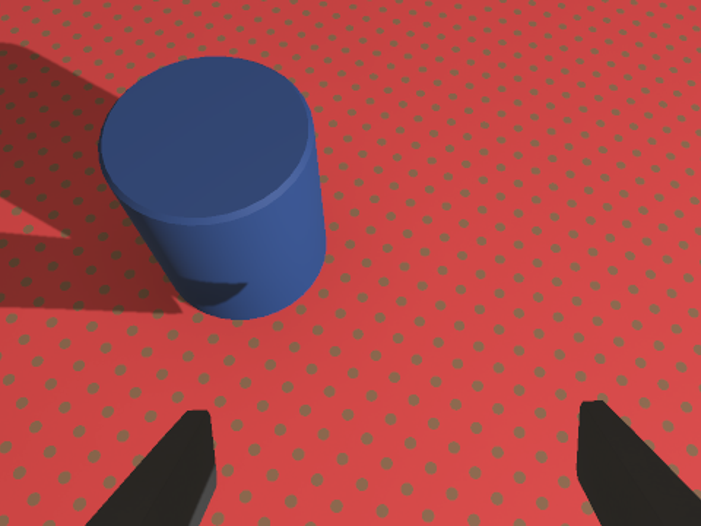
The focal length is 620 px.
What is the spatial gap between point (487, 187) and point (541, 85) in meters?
0.06

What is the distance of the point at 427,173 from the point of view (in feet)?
0.74

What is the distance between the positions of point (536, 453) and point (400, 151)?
0.380 ft

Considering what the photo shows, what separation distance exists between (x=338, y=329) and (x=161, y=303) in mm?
58

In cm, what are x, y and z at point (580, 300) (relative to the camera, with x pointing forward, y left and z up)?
(20.0, -7.6, -1.2)

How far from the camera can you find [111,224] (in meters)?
0.22

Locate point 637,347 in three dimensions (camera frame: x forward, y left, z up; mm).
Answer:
(192, -92, -27)

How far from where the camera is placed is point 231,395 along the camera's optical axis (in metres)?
0.19

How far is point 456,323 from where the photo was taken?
0.20 meters

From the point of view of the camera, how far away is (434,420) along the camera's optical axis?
18.3 centimetres

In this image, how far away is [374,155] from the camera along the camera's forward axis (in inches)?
8.99

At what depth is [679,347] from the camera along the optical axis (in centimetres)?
19.2

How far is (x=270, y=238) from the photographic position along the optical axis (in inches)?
6.34
